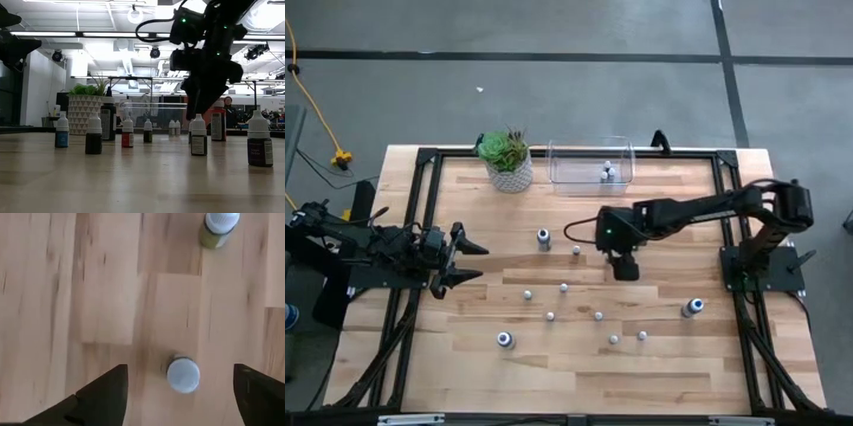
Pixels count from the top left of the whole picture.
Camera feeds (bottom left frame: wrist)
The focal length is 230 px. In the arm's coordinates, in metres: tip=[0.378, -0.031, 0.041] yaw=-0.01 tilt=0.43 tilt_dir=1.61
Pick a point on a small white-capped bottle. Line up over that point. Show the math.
Small white-capped bottle: pixel (183, 374)
Spot straight below the gripper: (179, 370)
Gap right in the image ≈ 0.002 m
Gap up in the image ≈ -0.002 m
Image right, in the arm's axes = (cos(yaw), sin(yaw)) = (cos(-0.01), sin(-0.01)) = (1.000, -0.010)
Image up, in the arm's axes = (-sin(yaw), cos(yaw)) = (0.010, 1.000)
Move = gap right × image right + gap up × image up = 0.002 × (1.000, -0.010) + (-0.002) × (0.010, 1.000) = (0.002, -0.002) m
Goal = tip + move = (0.378, -0.031) + (0.002, -0.002) = (0.380, -0.033) m
Distance to move = √(0.002² + (-0.002)²) = 0.003 m
Already lined up (within 0.02 m)? 0.003 < 0.02, so yes
